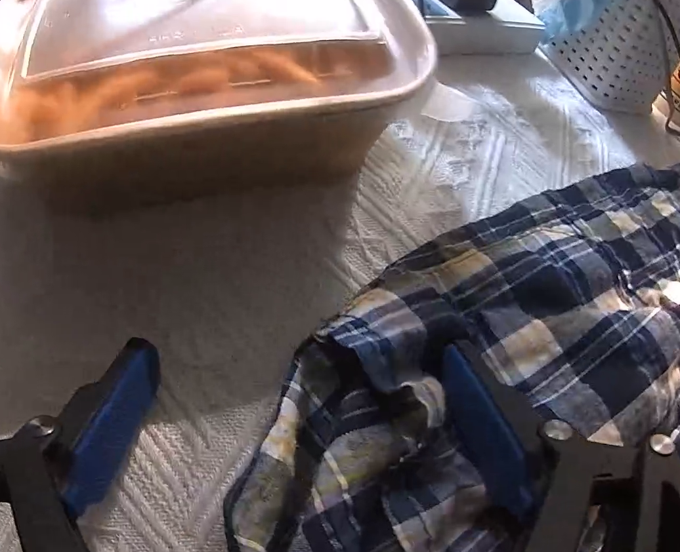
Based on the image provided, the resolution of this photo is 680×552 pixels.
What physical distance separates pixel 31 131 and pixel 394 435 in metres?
0.136

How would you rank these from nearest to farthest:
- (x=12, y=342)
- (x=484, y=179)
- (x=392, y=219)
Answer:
(x=12, y=342) → (x=392, y=219) → (x=484, y=179)

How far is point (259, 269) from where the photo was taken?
13.6 cm

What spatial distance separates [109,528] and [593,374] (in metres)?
0.166

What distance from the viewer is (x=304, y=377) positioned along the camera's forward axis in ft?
0.378

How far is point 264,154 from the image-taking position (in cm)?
12.1

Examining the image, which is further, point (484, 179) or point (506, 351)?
point (484, 179)

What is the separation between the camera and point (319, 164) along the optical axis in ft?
0.467

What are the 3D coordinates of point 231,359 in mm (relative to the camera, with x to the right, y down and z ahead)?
(-33, 27, 121)

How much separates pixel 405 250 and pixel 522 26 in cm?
21.6

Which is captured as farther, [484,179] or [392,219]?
[484,179]

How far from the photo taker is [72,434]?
6.5 cm

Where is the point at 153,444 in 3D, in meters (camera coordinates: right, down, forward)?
(-0.054, 0.052, 0.104)

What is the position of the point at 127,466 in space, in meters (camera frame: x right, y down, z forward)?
(-0.062, 0.059, 0.099)

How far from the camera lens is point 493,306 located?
5.41 inches

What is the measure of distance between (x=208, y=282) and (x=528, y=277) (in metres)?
0.116

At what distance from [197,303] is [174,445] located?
0.047 metres

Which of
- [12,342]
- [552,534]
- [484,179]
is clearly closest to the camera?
[552,534]

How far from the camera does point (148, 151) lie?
0.099 m

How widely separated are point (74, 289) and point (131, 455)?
61mm

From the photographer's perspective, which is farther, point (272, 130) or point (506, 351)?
point (506, 351)

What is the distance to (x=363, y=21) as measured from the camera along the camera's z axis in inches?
4.75

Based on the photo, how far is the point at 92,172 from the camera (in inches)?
3.94
